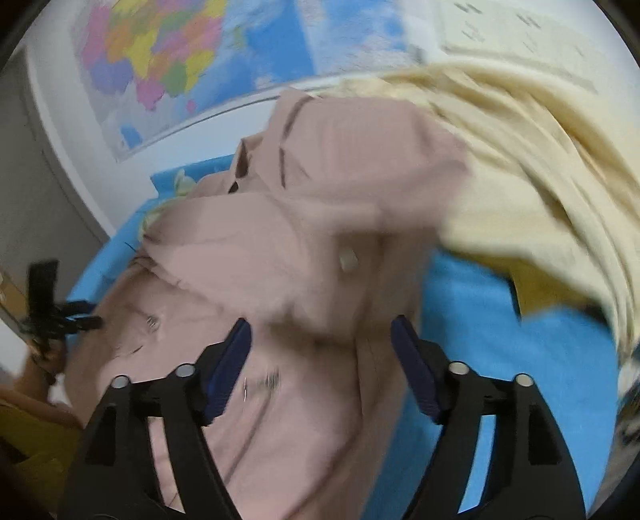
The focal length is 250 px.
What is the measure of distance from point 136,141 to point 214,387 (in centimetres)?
79.4

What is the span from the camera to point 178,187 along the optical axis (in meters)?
0.581

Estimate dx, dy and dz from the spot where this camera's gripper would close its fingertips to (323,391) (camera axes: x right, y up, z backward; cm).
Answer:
(0.2, -7.0, -4.8)

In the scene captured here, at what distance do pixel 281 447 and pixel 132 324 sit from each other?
0.244 m

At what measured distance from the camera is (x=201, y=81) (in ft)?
1.117

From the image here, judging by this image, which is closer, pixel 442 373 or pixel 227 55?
pixel 442 373

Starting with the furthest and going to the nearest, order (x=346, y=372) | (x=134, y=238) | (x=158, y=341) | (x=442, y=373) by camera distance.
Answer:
(x=134, y=238) > (x=158, y=341) > (x=346, y=372) > (x=442, y=373)

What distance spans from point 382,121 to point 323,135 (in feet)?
0.200

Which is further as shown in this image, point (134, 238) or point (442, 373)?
point (134, 238)

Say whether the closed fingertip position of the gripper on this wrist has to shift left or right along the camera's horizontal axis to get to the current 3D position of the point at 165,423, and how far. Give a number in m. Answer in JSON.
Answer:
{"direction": "left", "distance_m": 0.044}

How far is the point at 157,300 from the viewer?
268mm

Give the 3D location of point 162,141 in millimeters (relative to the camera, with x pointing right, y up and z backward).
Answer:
(-414, 308, -500)

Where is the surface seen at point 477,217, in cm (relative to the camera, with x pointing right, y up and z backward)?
(12.5, 3.2, -16.4)

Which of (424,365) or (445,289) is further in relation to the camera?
(445,289)

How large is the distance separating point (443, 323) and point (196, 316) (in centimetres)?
25.2

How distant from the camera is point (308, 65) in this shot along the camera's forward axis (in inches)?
11.13

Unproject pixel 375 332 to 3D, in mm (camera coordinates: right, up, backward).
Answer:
(46, -61, -191)

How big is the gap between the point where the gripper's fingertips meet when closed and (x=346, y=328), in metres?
0.076

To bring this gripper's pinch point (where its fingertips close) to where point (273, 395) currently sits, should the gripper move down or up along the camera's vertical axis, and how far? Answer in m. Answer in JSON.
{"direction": "down", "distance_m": 0.081}

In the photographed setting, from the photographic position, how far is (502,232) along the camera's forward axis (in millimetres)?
156

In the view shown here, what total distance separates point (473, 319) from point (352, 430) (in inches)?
5.36

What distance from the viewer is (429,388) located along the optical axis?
2.63 inches

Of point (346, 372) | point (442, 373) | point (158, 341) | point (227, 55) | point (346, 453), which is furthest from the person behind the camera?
point (227, 55)

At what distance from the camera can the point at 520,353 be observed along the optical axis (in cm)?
14.7

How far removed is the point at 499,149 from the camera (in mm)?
135

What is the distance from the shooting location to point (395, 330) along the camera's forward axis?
0.334 feet

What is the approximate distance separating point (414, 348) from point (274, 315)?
0.166 metres
